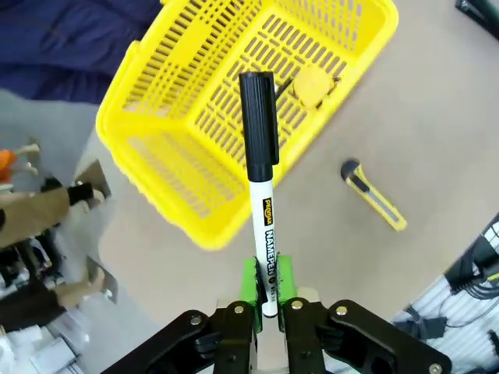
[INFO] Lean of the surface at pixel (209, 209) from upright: 9°
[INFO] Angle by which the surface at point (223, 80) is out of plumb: 86°
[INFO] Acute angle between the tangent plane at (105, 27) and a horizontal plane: 79°
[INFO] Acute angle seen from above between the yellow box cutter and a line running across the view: 42°
